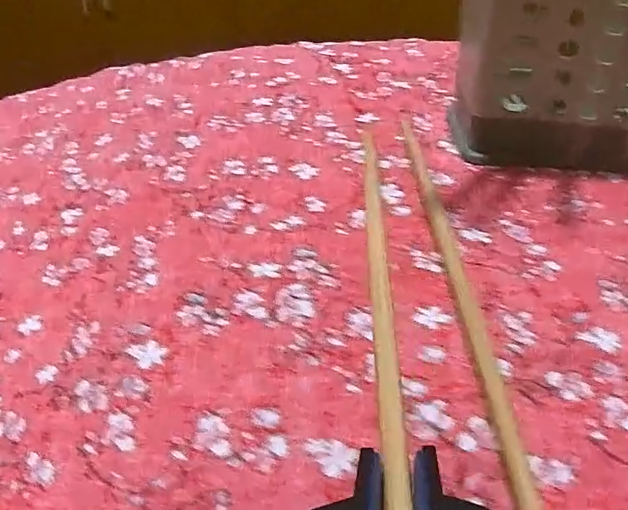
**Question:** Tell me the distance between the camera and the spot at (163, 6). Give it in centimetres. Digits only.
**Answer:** 117.8

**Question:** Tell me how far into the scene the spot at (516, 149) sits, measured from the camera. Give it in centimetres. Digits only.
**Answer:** 21.7

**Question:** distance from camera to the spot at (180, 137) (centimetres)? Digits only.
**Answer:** 25.8

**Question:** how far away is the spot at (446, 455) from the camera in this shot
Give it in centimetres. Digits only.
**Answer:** 12.3

